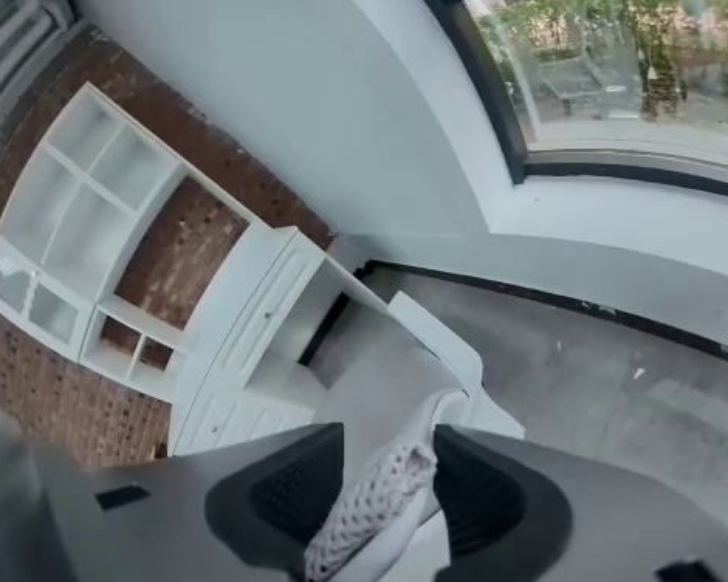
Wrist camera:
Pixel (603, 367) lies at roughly 51.7 cm from the camera.
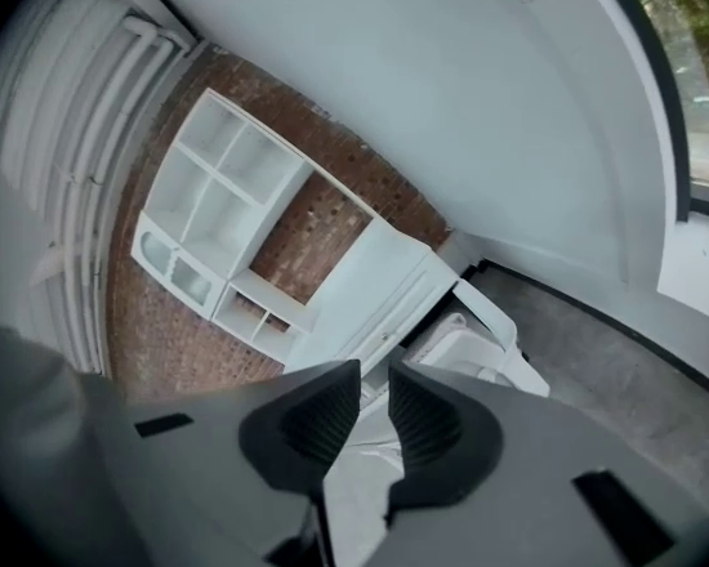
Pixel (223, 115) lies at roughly 74.4 cm from the camera.
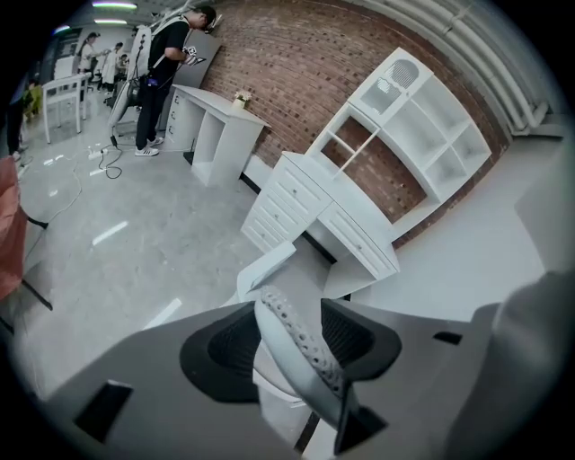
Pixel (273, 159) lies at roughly 136.4 cm from the camera.
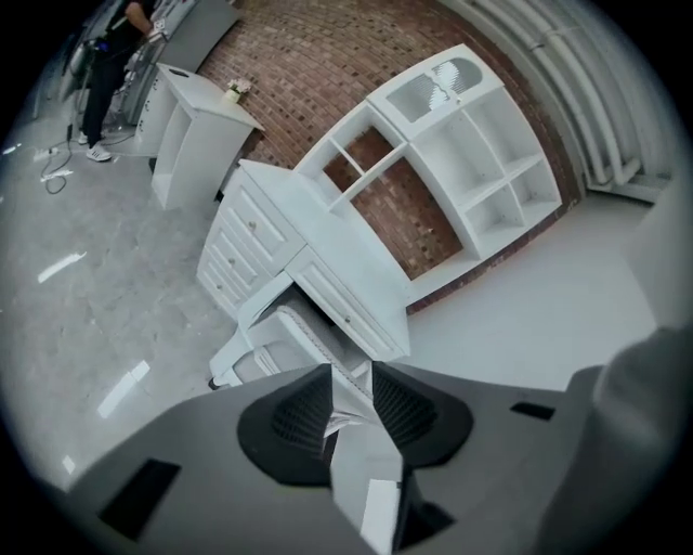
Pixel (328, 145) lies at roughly 68.3 cm from the camera.
